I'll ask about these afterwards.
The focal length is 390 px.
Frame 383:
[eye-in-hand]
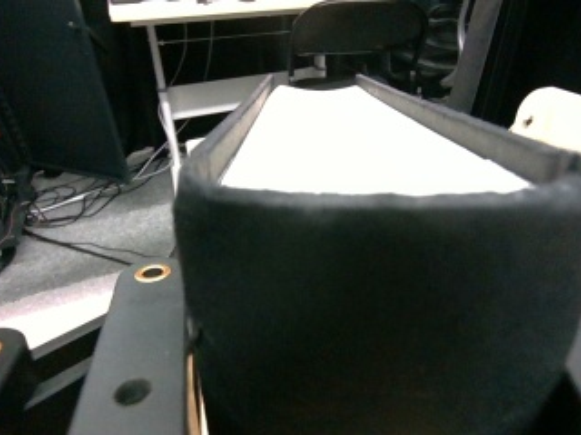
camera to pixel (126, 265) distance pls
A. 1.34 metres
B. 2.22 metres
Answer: A
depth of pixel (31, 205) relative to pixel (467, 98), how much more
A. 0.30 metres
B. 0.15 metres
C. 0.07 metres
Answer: A
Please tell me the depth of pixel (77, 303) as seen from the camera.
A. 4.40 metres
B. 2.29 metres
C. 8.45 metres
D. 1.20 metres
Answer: D
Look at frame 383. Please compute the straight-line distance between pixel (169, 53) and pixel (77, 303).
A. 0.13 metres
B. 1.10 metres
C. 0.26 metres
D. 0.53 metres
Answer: B
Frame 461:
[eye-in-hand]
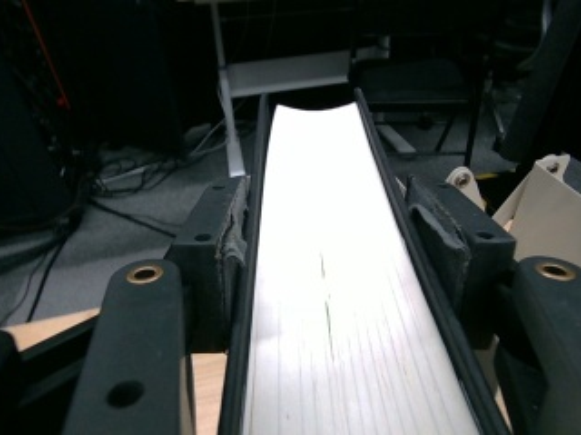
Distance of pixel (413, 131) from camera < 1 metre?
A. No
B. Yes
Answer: A
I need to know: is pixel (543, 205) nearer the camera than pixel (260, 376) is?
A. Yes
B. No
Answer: B
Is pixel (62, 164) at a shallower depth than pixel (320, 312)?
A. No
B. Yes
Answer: A
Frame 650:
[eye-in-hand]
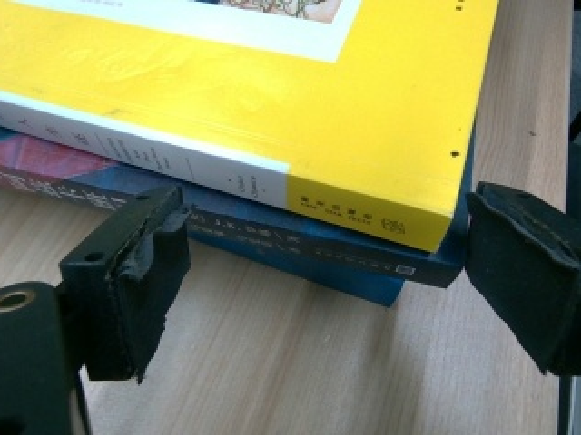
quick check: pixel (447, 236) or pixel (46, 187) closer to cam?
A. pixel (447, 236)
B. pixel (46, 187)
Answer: A
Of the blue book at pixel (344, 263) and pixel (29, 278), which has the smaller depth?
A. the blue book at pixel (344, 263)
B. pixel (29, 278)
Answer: A
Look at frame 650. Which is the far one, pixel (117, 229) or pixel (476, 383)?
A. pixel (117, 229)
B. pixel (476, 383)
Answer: B
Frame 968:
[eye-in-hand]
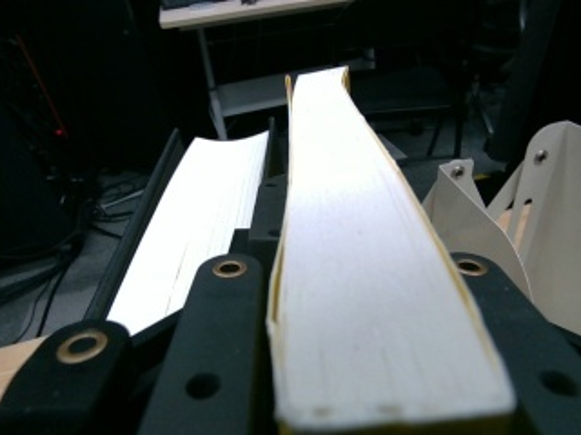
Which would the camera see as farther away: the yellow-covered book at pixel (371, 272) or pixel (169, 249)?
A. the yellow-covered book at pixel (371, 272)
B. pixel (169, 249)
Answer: B
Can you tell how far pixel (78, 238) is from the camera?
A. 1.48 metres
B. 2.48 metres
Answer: A
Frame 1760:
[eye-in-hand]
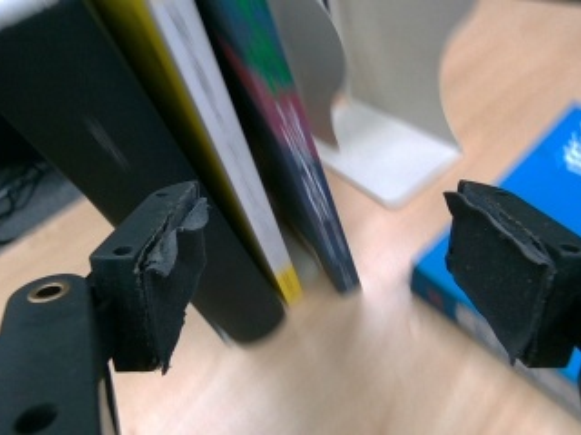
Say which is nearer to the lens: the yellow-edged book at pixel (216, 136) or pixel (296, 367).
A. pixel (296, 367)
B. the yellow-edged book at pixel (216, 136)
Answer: B
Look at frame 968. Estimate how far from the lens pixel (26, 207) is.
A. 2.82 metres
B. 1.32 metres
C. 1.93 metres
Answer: B
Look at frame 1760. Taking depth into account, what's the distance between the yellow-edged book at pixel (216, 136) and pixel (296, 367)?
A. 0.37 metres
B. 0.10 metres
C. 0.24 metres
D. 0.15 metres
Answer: D
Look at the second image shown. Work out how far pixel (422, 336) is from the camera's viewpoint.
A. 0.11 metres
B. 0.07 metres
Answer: B
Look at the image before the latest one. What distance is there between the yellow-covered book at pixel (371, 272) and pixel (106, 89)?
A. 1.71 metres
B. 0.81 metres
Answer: A
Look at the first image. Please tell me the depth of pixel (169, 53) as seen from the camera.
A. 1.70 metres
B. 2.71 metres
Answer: A
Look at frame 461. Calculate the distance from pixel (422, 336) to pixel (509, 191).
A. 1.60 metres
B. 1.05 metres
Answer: A
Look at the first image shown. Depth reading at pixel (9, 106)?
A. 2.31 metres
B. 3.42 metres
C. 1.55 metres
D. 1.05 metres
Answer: C
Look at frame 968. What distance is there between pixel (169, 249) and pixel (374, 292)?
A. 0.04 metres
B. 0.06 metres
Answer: B
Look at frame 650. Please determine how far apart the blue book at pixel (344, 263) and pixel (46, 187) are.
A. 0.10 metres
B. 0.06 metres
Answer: A
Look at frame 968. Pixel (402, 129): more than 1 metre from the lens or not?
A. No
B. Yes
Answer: B
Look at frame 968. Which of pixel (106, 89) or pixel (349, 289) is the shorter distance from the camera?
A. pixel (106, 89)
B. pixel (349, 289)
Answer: B
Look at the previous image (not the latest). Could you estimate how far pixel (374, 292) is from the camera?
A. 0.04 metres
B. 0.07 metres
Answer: B
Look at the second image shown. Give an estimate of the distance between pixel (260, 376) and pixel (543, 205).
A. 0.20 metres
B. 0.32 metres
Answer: A
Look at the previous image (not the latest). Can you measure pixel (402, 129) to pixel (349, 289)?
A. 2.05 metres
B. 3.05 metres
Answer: A
